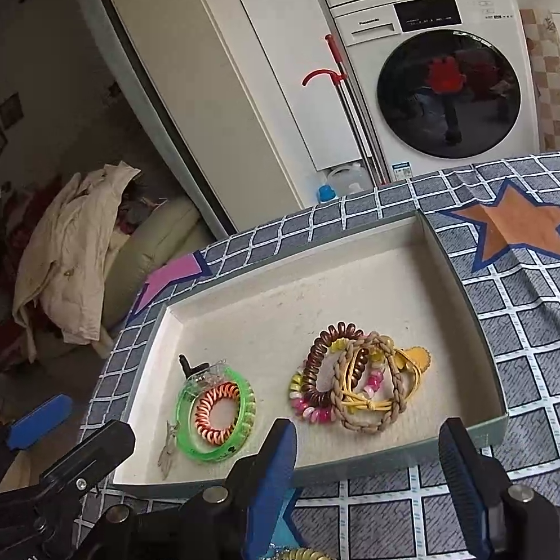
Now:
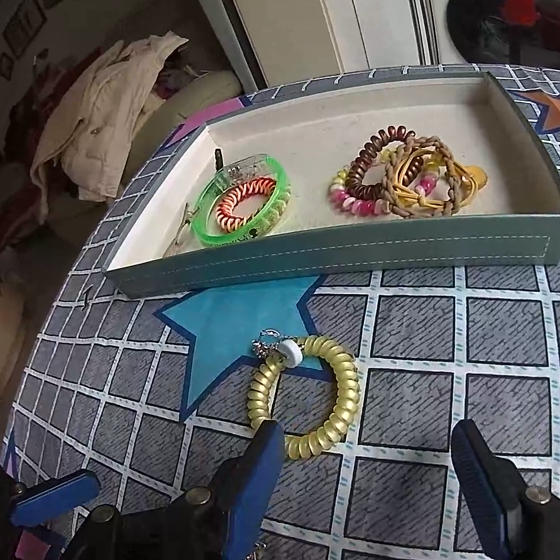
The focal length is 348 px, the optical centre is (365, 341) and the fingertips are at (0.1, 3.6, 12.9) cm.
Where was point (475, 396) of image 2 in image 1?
out of view
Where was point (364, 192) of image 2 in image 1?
[319, 400]
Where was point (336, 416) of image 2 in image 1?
out of view
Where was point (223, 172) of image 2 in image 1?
[192, 381]
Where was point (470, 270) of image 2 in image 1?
[422, 468]
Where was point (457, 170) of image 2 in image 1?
[400, 360]
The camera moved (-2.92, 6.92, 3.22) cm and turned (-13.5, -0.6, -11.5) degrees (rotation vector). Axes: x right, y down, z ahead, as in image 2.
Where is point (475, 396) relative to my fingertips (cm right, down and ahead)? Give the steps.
Match in image 1: out of view, so can't triangulate
Depth ≈ 13.9 cm
Right of the camera ≈ 4.6 cm
Down from the camera ≈ 2.3 cm
From the fingertips = (right, down, depth) − fingertips = (4.6, 2.3, 13.9) − (0.1, 3.6, 12.9) = (4.5, -1.3, 1.0) cm
Between the fingers? maybe
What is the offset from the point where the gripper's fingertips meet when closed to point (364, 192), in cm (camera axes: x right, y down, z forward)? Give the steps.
Match in image 1: (319, 400)
Lens distortion: too large to triangulate
Depth ≈ 19.4 cm
Right of the camera ≈ -0.1 cm
Down from the camera ≈ -8.9 cm
From the fingertips = (right, down, depth) − fingertips = (-0.1, -8.9, 19.4) − (0.1, 3.6, 12.9) = (-0.2, -12.5, 6.5) cm
Between the fingers? no
